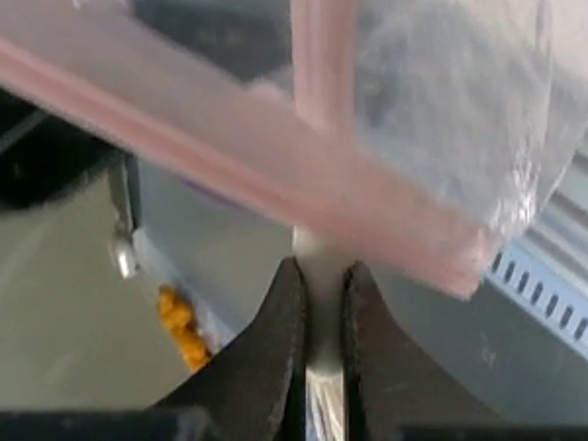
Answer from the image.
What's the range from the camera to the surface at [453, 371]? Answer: 53.9cm
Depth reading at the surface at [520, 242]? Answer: 44.7cm
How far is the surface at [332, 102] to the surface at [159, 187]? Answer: 71.4cm
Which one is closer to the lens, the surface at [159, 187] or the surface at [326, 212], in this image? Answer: the surface at [326, 212]
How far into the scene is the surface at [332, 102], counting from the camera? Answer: 13.9cm
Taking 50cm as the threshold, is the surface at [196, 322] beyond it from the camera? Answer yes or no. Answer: yes
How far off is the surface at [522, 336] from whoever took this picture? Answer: 47.2cm
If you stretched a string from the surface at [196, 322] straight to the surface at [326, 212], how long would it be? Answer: 76.4cm
